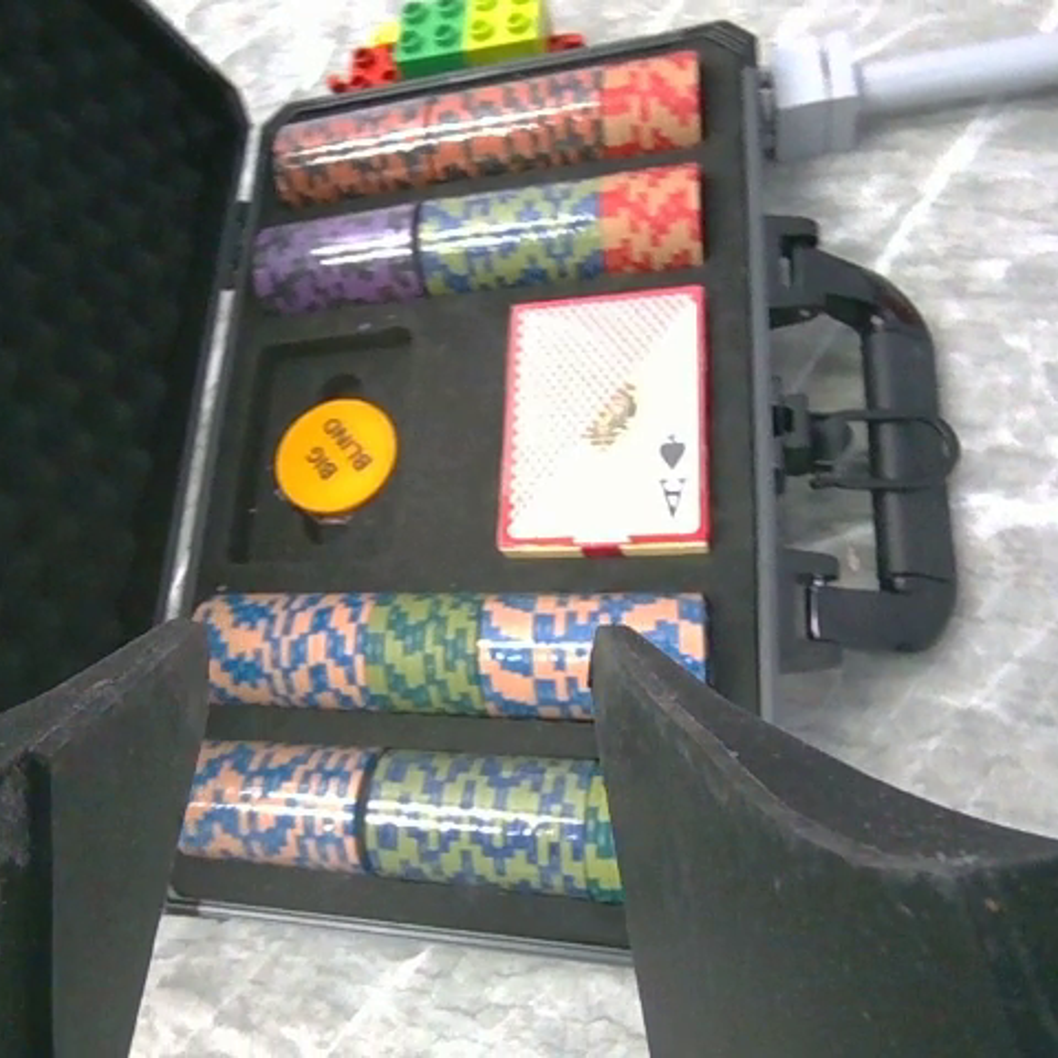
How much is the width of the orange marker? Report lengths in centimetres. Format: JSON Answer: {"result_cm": 5}
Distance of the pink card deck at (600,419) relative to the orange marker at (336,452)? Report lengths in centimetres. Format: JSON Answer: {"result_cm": 11}
